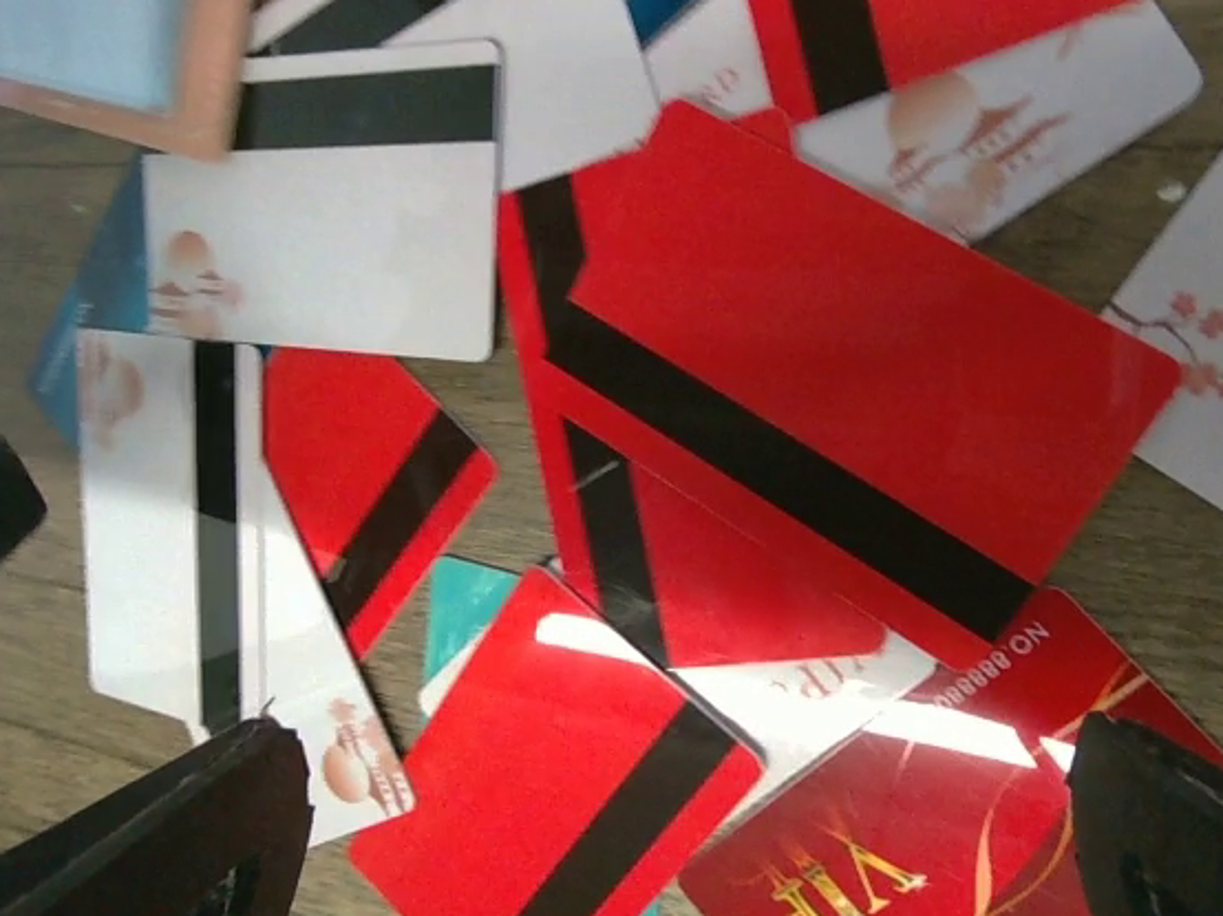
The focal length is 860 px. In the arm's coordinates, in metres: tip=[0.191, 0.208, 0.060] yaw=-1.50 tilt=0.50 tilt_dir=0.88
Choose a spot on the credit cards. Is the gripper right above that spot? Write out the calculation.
Credit cards: at (855, 356)
Where the gripper would land: (796, 649)
Error right in the picture: about 0.008 m
Error up in the picture: about 0.048 m
Picture right, in the arm's axes = (cos(yaw), sin(yaw)) = (cos(-1.50), sin(-1.50)) = (0.071, -0.997)
Picture up, in the arm's axes = (-sin(yaw), cos(yaw)) = (0.997, 0.071)
Move = error right * picture right + error up * picture up = 0.008 * (0.071, -0.997) + 0.048 * (0.997, 0.071) = (0.048, -0.005) m
Goal = tip + move = (0.191, 0.208) + (0.048, -0.005) = (0.239, 0.203) m
Distance to move = sqrt(0.048^2 + (-0.005)^2) = 0.048 m
Lined up (within 0.02 m)? 0.048 >= 0.02, so no
